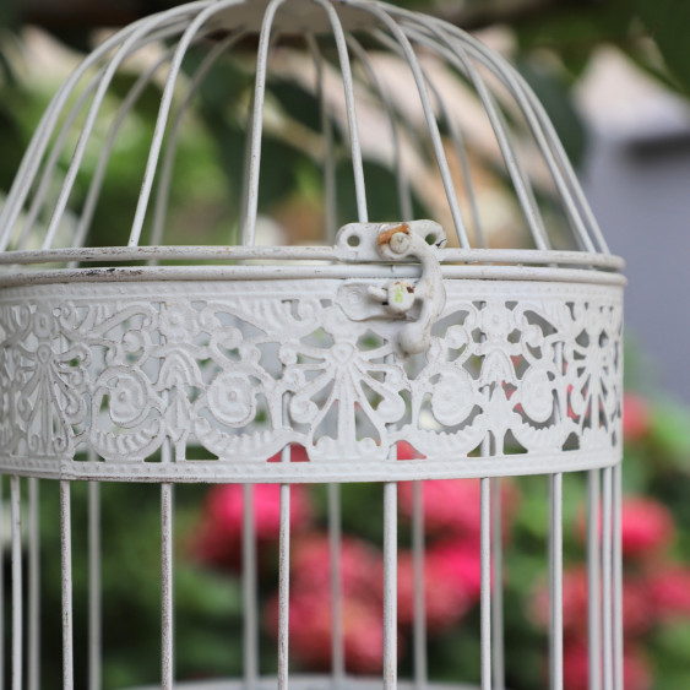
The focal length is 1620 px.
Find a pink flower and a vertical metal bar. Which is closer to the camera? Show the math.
Pink flower: at (321, 603), depth ~ 87.3 cm
Vertical metal bar: at (427, 118), depth ~ 52.4 cm
Compare the depths: 52.4 < 87.3
Closer to the camera: vertical metal bar
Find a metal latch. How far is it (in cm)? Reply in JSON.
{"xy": [396, 291], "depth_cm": 48.9}
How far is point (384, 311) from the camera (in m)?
0.494
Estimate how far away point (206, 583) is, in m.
0.932
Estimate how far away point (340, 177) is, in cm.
68.3
